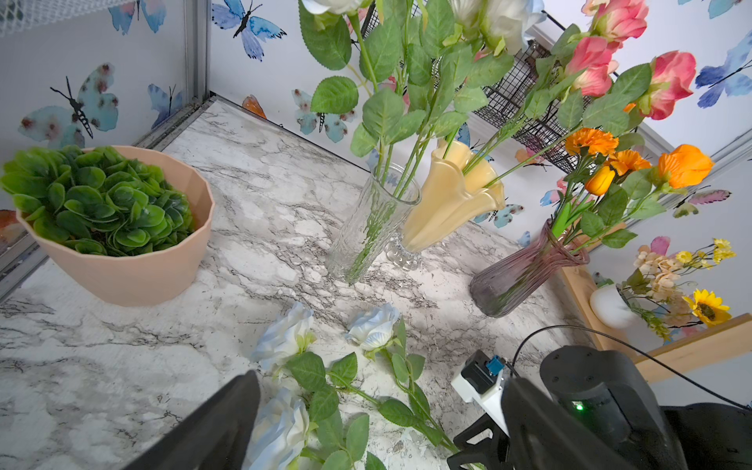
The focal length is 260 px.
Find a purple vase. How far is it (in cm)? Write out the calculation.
Pixel: (510, 279)
Opposite edges: (479, 308), (563, 245)
Span in pixels = √((563 − 479)² + (308 − 245)²) = 105 px
Real span ≈ 19.5 cm
Distance from the camera = focal length × real span ÷ span in pixels = 260 × 19.5 ÷ 105 = 48.3 cm
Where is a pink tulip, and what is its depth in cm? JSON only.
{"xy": [675, 67], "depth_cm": 37.5}
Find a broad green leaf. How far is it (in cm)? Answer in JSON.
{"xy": [615, 240], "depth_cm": 46.8}
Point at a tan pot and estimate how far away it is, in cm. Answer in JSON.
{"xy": [145, 279], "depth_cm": 26.2}
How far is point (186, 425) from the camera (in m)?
0.07
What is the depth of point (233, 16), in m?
0.51
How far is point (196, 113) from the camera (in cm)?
52.9
